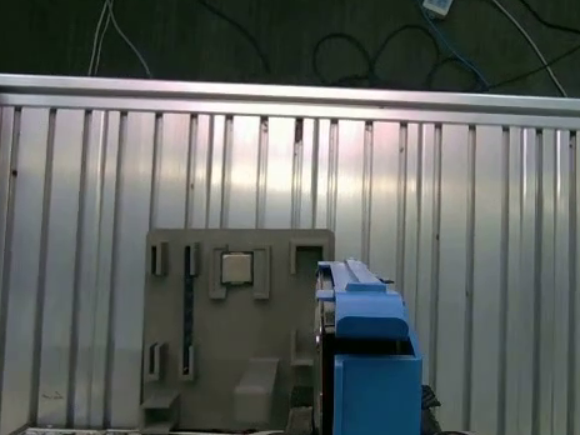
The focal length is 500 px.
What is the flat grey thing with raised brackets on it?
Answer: It looks like a board or fixture with holders and slots for small parts.
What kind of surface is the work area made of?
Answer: It is a shiny, silver metal surface with long parallel grooves.
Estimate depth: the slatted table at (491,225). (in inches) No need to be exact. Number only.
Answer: 22
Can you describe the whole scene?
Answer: A grey board with raised holders and slots rests on a silvery metal surface with long grooves. A blue gripper part reaches in from the bottom edge and covers part of the board's right side. Beyond the metal surface is a dark area with several loose cables.
